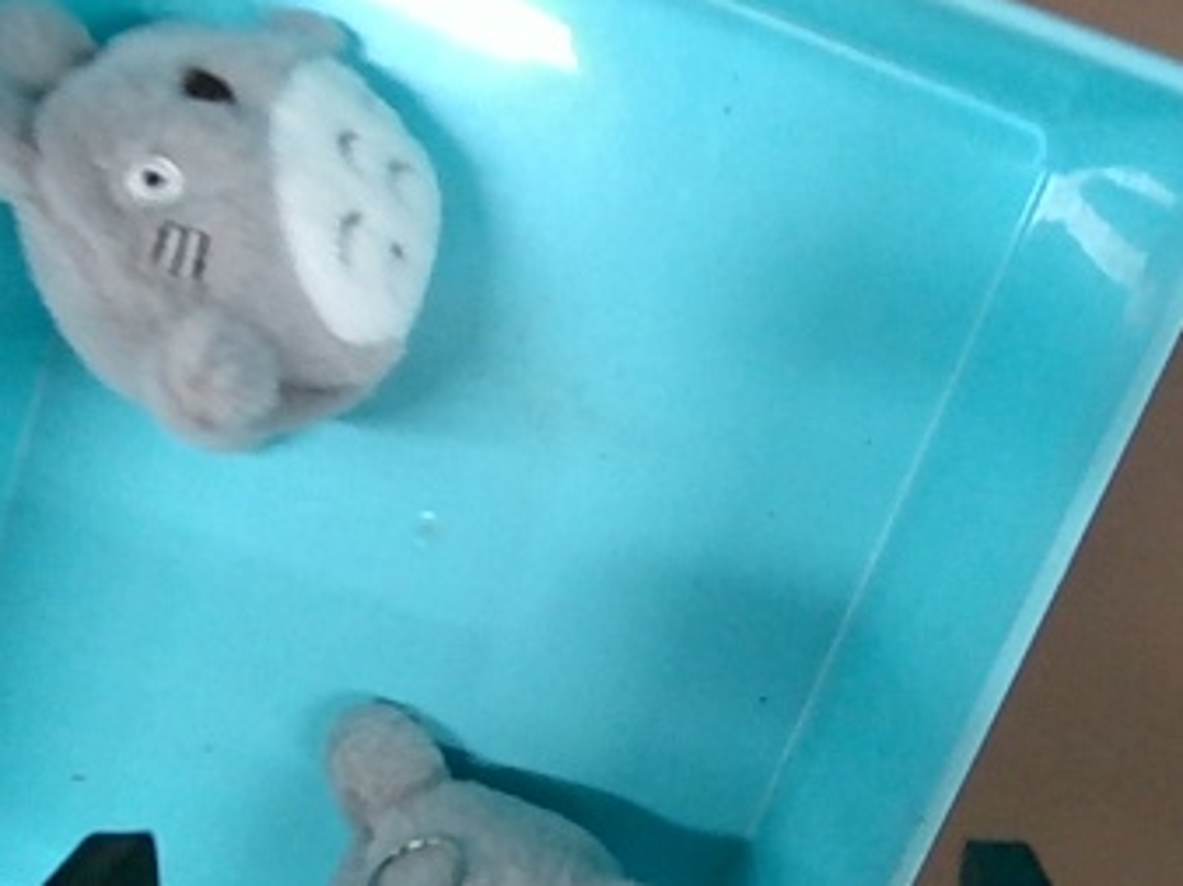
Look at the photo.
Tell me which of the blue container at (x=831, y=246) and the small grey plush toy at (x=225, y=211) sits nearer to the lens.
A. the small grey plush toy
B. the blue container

A.

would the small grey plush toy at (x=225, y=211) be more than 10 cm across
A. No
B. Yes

A.

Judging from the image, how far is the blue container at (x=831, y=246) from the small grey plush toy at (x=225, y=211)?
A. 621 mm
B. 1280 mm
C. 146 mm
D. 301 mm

C.

